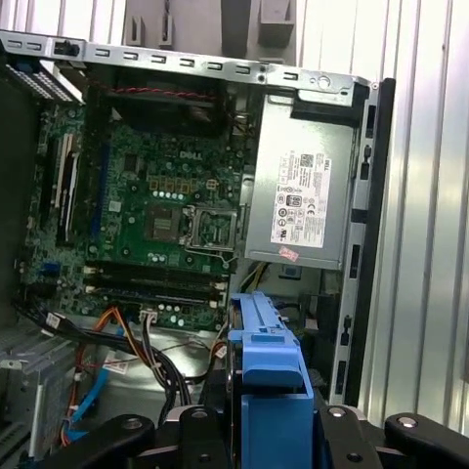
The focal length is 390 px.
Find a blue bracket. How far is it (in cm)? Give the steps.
Position in the image: (278, 407)
Opposite edges: (242, 383), (308, 377)
Size in pixels = √((308 - 242)² + (383 - 377)²) = 66 px
True size ≈ 2.1 cm
Depth = focal length · true size / size in pixels = 390 · 2.1 / 66 = 12.4 cm
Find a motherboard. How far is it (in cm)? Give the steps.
Position in the image: (135, 214)
Opposite edges: (31, 198), (237, 232)
Size in pixels = √((237 - 31)² + (232 - 198)²) = 209 px
True size ≈ 24.4 cm
Depth = focal length · true size / size in pixels = 390 · 24.4 / 209 = 45.5 cm
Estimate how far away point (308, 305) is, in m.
0.463
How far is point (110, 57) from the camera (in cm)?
29.9
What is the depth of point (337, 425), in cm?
10.5
